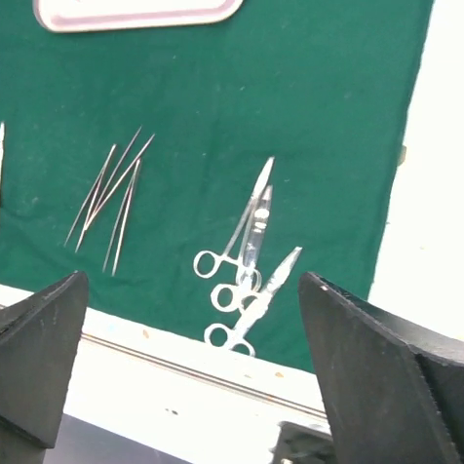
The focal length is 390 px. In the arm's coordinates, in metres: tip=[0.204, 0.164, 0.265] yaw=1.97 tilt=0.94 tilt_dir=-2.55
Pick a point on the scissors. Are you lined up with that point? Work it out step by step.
Scissors: at (256, 310)
Going straight down, the gripper lands at: (258, 261)
Gap right in the picture ≈ -0.003 m
Gap up in the picture ≈ -0.050 m
Picture right, in the arm's axes = (cos(yaw), sin(yaw)) = (cos(1.97), sin(1.97)) = (-0.389, 0.921)
Picture up, in the arm's axes = (-sin(yaw), cos(yaw)) = (-0.921, -0.389)
Move = gap right * picture right + gap up * picture up = -0.003 * (-0.389, 0.921) + (-0.050) * (-0.921, -0.389) = (0.047, 0.017) m
Goal = tip + move = (0.204, 0.164) + (0.047, 0.017) = (0.251, 0.181) m
Length of the move = sqrt(0.047^2 + 0.017^2) = 0.050 m
Lined up (within 0.02 m)? 0.050 >= 0.02, so no
